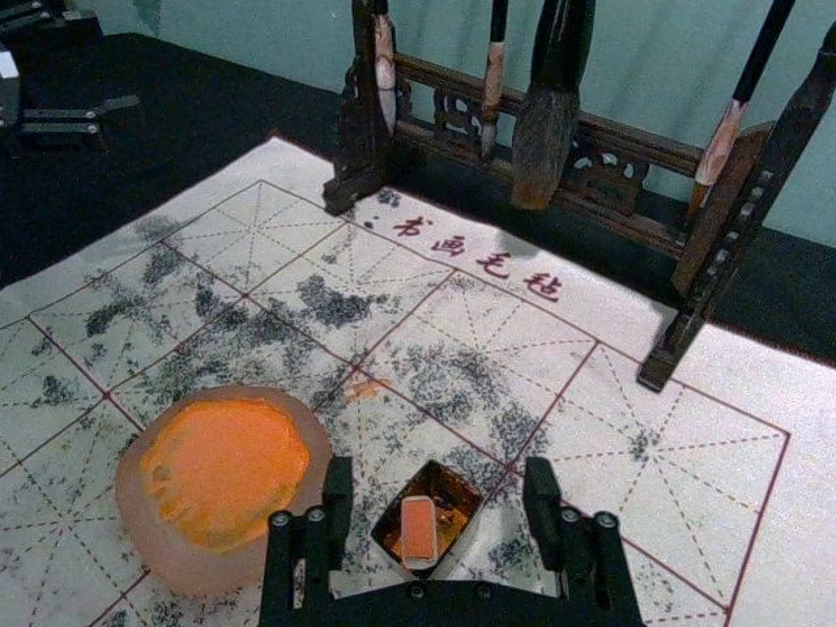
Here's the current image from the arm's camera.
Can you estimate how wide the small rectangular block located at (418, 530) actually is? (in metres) 0.011
